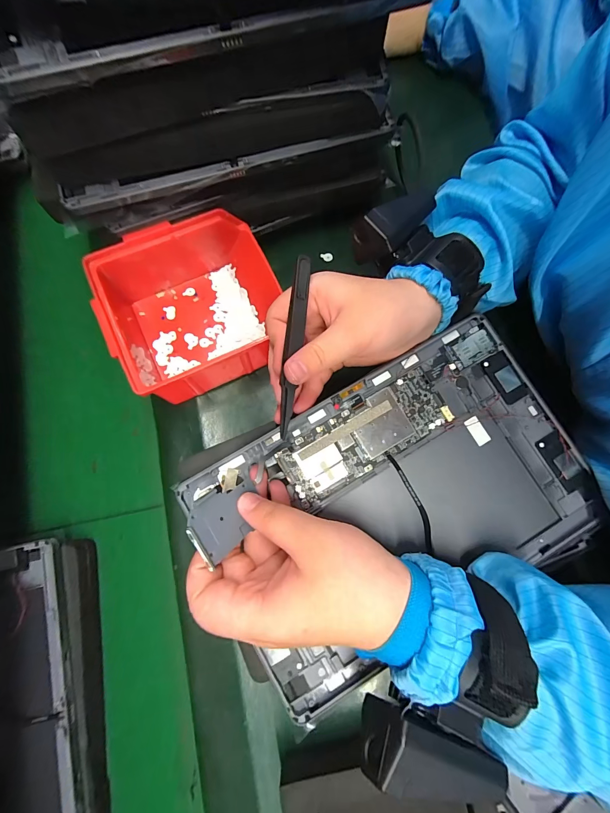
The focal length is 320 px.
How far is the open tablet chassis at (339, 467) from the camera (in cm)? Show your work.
Edge pixels: (257, 651), (577, 450)
Physical size across the line of sight ≈ 26.9 cm
Size in the image = √((577 - 257)² + (651 - 450)²) = 378 px
Depth = focal length × physical size / size in the image = 320 × 26.9 / 378 = 22.8 cm
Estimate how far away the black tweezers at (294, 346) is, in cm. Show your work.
Edge pixels: (305, 256), (282, 440)
Physical size across the line of sight ≈ 11.8 cm
Size in the image = √((305 - 282)² + (440 - 256)²) = 185 px
Depth = focal length × physical size / size in the image = 320 × 11.8 / 185 = 20.4 cm
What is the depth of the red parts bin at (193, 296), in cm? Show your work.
Edge pixels: (106, 344), (273, 272)
Physical size across the line of sight ≈ 15.6 cm
Size in the image = √((273 - 106)² + (344 - 272)²) = 182 px
Depth = focal length × physical size / size in the image = 320 × 15.6 / 182 = 27.4 cm
